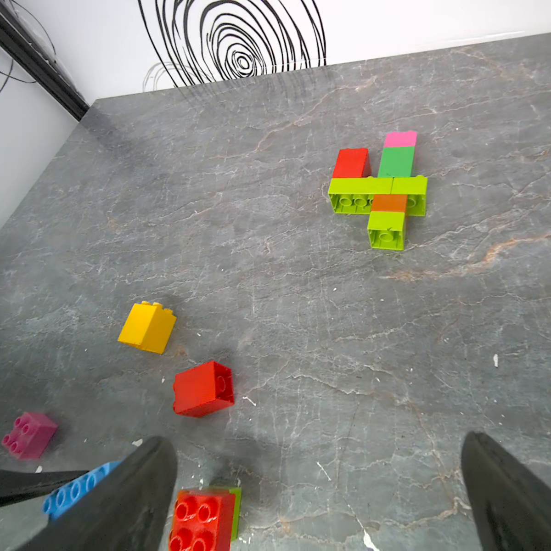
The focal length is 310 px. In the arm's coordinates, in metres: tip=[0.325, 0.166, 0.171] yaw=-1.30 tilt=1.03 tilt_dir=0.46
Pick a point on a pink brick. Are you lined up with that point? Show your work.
Pink brick: at (29, 435)
Where the gripper would land if it went straight down: (381, 464)
Gap right in the image ≈ -0.340 m
Gap up in the image ≈ 0.020 m
Image right, in the arm's axes = (cos(yaw), sin(yaw)) = (cos(-1.30), sin(-1.30)) = (0.267, -0.964)
Image up, in the arm's axes = (-sin(yaw), cos(yaw)) = (0.964, 0.267)
Move = gap right * image right + gap up * image up = -0.340 * (0.267, -0.964) + 0.020 * (0.964, 0.267) = (-0.072, 0.333) m
Target = tip + move = (0.325, 0.166) + (-0.072, 0.333) = (0.253, 0.499) m
Distance to move = sqrt((-0.072)^2 + 0.333^2) = 0.341 m
Lined up (within 0.02 m)? 0.341 >= 0.02, so no
